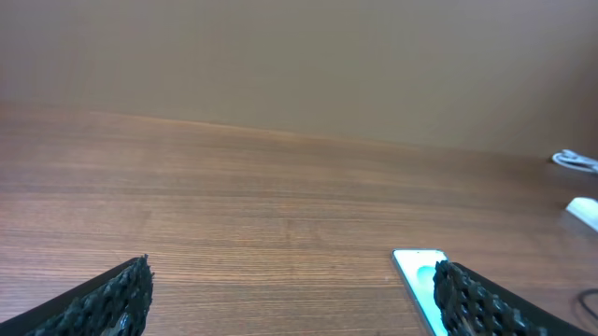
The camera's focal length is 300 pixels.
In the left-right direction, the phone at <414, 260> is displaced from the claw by 5.3 inches to the right.
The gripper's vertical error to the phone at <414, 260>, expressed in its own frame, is 7.1 inches down.
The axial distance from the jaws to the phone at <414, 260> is 7.9 inches.
